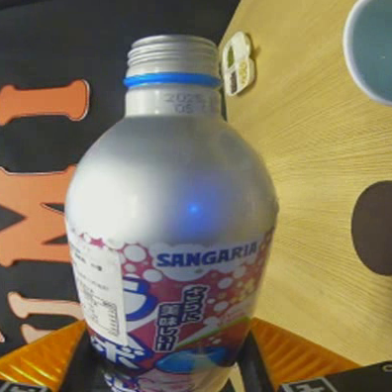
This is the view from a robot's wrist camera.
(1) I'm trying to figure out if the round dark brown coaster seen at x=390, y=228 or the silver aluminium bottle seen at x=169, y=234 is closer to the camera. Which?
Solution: The silver aluminium bottle.
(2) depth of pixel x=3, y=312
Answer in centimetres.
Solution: 72.4cm.
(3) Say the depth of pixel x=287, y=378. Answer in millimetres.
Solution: 84mm.
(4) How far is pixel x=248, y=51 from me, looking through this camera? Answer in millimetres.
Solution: 439mm.
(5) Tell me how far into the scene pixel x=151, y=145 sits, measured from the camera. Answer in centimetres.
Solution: 8.0cm.
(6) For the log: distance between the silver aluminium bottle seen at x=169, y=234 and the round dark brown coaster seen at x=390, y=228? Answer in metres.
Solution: 0.200m.
